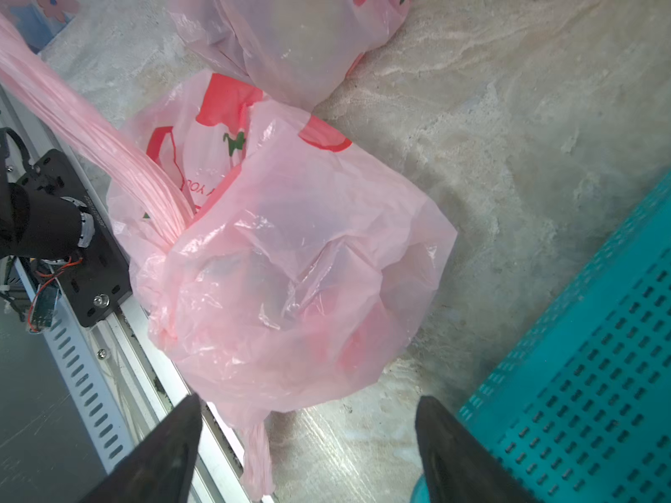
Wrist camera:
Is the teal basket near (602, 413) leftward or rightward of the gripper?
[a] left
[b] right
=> [b]
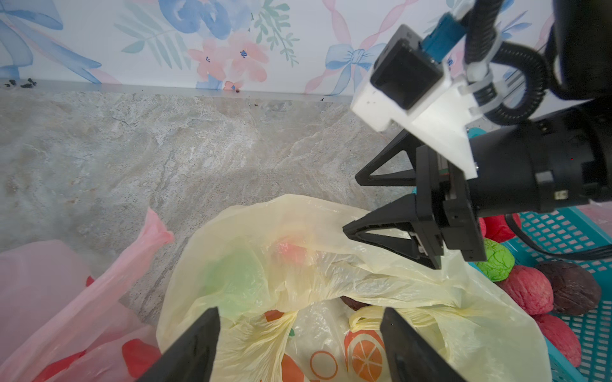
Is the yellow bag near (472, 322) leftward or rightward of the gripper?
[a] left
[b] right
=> [b]
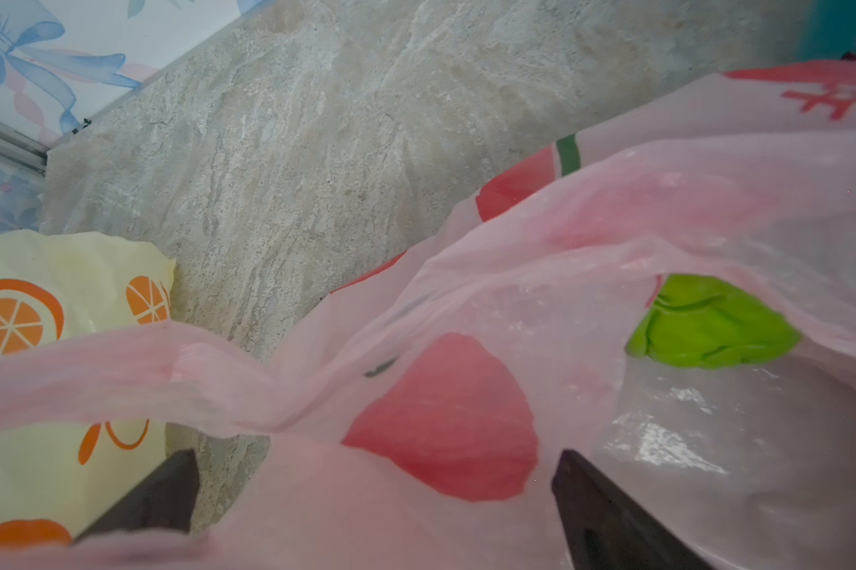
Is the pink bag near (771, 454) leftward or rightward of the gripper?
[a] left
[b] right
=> [b]
